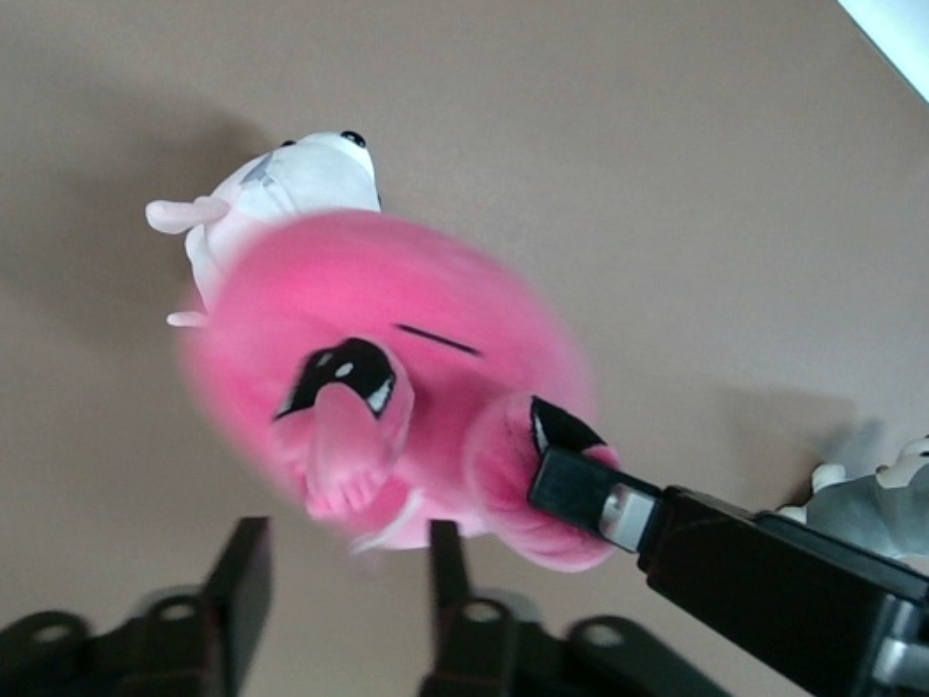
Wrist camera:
Please give the horizontal and the vertical move that line up the jaws with the pink toy at (382, 369). I need it in inches.
=> 0.3 inches to the right and 1.6 inches up, then it's aligned.
